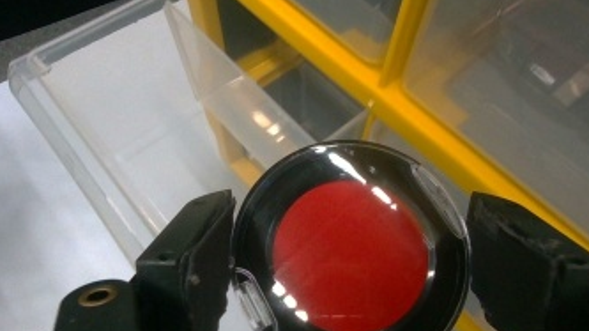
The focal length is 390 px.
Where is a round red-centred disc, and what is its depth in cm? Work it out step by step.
Position in the image: (349, 246)
Edge pixels: (273, 258), (427, 258)
Size in the image = 427 - 273 = 154 px
Real size ≈ 3.3 cm
Distance = focal length * real size / size in the image = 390 * 3.3 / 154 = 8.4 cm
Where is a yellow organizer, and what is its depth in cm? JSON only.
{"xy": [513, 96], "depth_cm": 10.8}
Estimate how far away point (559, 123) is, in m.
0.103
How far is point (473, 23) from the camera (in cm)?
10.7
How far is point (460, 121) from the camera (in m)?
0.125
